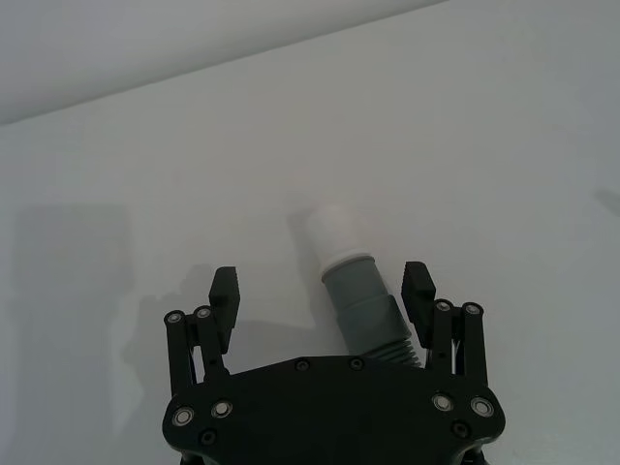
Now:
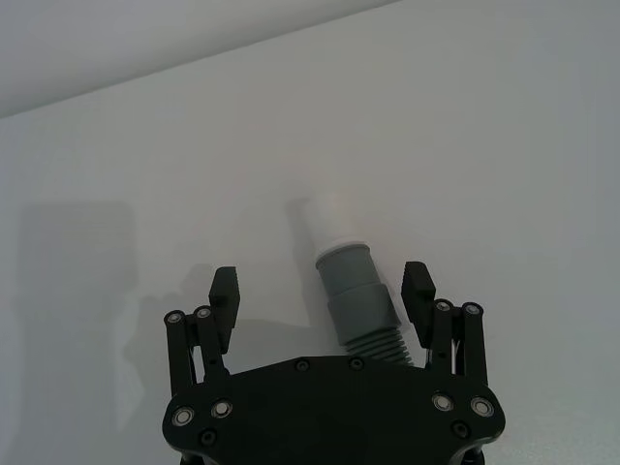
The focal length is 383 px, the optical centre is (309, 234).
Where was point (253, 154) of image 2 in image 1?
[255, 159]
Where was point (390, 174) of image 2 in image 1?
[392, 179]
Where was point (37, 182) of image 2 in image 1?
[39, 186]
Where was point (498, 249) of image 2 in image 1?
[500, 254]
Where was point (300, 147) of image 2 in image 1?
[303, 152]
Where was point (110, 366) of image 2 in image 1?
[113, 372]
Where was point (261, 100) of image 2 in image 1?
[263, 105]
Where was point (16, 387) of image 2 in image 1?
[18, 393]
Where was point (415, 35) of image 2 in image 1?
[416, 41]
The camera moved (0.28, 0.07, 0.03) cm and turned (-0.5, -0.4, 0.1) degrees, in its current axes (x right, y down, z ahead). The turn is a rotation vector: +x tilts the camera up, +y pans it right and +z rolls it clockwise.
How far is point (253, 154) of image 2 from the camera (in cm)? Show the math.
In image 1: (255, 159)
Lens distortion: small
Without the rotation = (255, 159) rotated by (0.5, 0.4, -0.1) degrees = (257, 156)
Shift in x = 257 − 253 = 4 px, too small to triangulate
Depth by eye ≈ 20.8 cm
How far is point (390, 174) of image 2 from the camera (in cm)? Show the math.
In image 1: (392, 179)
Lens distortion: small
Without the rotation = (392, 179) rotated by (0.5, 0.4, -0.1) degrees = (395, 175)
Shift in x = 395 − 390 = 5 px, too small to triangulate
Depth by eye ≈ 21.1 cm
